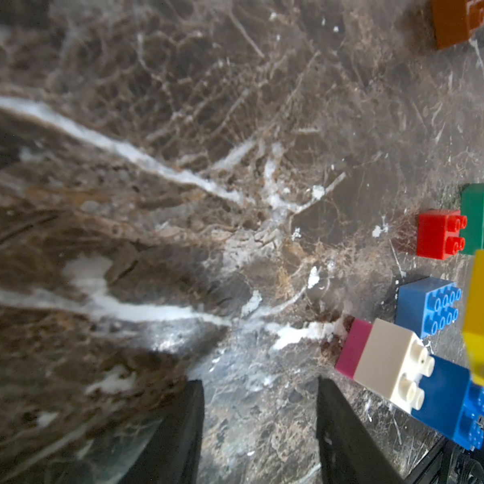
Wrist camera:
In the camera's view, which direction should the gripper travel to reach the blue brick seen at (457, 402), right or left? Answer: right
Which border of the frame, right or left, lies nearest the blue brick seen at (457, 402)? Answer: right
